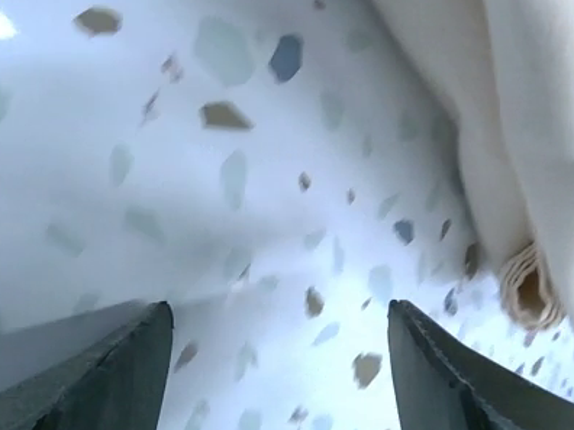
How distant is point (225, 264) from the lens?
0.17 metres

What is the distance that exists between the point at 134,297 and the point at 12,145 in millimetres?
49

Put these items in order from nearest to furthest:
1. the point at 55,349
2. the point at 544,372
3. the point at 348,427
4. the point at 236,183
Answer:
the point at 55,349
the point at 236,183
the point at 348,427
the point at 544,372

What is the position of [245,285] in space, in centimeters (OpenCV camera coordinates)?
(-1.3, 2.2, 17.7)

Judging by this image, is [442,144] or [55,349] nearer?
[55,349]

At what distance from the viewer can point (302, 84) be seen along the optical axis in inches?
7.08

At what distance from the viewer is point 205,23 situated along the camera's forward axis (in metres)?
0.15

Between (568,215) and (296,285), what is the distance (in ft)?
0.29

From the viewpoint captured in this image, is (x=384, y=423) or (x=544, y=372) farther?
(x=544, y=372)

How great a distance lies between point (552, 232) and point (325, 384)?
10.1 centimetres

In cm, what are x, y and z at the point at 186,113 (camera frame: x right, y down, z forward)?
(-2.7, -2.7, 15.2)

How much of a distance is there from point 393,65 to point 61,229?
134 millimetres

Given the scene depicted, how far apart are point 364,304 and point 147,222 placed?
104 mm

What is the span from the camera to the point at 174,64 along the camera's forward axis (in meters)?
0.15

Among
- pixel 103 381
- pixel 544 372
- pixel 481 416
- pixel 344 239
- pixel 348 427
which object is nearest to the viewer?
pixel 481 416

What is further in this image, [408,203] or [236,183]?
[408,203]

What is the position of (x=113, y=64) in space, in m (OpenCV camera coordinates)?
(-0.041, -0.036, 0.136)

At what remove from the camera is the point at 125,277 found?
0.483 feet

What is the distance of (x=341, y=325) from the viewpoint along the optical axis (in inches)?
8.37

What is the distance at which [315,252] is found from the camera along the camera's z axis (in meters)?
0.20

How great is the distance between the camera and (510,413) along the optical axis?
0.07 metres

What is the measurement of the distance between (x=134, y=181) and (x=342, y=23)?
90mm

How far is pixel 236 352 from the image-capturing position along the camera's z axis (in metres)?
0.18
